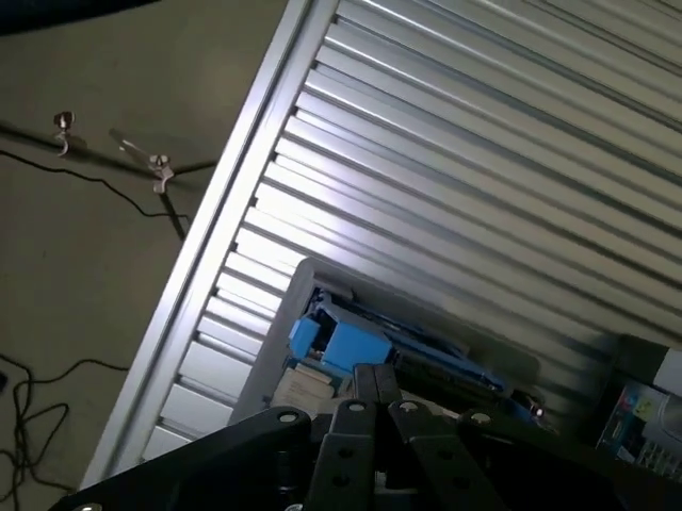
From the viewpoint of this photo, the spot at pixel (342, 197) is 340 millimeters away.
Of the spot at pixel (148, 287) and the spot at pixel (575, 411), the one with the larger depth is the spot at pixel (148, 287).
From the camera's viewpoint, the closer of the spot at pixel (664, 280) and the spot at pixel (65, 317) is the spot at pixel (664, 280).
